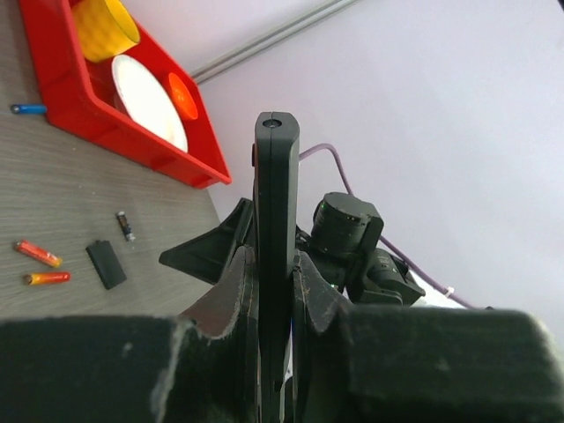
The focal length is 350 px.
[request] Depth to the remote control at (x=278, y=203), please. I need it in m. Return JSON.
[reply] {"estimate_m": 0.100}
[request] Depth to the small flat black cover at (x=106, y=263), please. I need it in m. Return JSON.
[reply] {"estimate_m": 0.414}
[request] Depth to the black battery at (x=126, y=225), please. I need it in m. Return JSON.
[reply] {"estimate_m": 0.480}
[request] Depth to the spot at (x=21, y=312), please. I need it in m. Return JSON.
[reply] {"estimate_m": 0.298}
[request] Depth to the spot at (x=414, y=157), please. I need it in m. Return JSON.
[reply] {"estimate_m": 0.819}
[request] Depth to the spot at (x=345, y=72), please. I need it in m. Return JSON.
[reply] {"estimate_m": 0.857}
